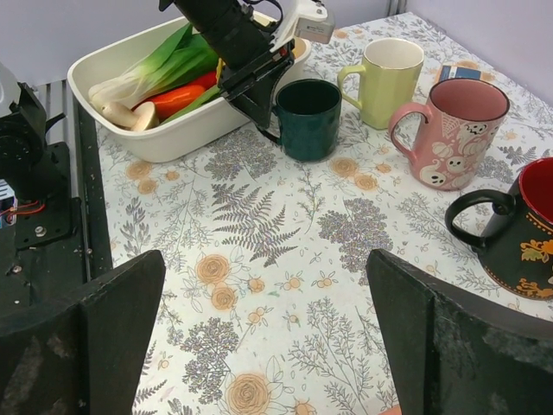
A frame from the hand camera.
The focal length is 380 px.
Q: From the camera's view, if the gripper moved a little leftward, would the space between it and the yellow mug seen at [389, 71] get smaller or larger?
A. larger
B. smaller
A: A
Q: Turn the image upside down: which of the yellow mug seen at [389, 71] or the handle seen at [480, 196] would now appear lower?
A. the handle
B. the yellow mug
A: B
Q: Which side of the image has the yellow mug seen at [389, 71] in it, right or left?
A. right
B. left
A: A
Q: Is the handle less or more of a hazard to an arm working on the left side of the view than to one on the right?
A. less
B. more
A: A
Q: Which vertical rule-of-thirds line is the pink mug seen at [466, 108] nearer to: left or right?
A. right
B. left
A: A
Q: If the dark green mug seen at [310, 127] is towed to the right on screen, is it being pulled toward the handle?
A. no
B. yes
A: B
